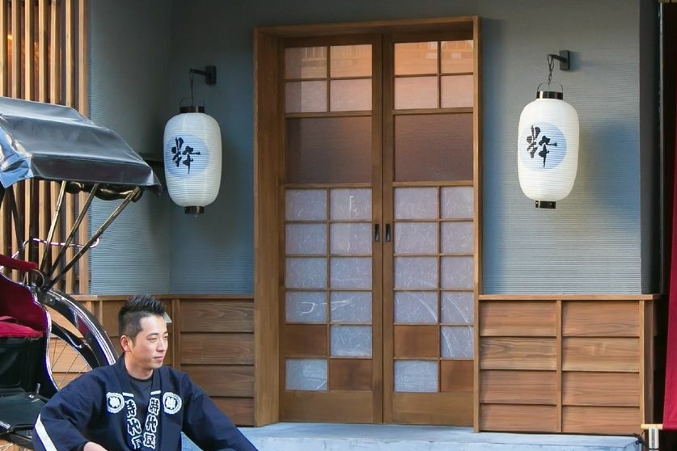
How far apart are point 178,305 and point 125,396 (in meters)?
3.85

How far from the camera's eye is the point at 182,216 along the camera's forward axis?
36.0 ft

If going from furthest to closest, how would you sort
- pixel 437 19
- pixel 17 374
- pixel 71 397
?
pixel 437 19 > pixel 17 374 > pixel 71 397

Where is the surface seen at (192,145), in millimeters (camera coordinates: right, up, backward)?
(-977, 537, -10512)

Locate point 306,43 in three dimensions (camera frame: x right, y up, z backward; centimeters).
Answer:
(-22, 129, -1093)

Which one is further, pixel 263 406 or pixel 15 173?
pixel 263 406

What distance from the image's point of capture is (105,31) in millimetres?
10214

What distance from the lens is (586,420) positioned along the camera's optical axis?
9.81 metres

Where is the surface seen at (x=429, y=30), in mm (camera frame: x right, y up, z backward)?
(614, 1324, -10473)

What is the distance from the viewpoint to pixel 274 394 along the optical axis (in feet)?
35.7

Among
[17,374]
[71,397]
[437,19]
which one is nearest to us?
[71,397]

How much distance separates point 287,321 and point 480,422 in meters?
1.71

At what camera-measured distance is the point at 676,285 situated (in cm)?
991

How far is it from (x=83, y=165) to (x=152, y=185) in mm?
675

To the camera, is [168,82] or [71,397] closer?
[71,397]

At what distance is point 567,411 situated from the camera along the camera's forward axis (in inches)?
387

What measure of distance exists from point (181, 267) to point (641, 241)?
10.7 ft

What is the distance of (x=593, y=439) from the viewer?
968cm

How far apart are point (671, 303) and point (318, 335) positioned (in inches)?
98.4

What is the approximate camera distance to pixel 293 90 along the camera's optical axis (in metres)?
11.0

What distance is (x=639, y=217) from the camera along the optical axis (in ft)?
31.9

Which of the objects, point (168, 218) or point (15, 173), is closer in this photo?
point (15, 173)

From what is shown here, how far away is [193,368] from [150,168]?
9.30 feet
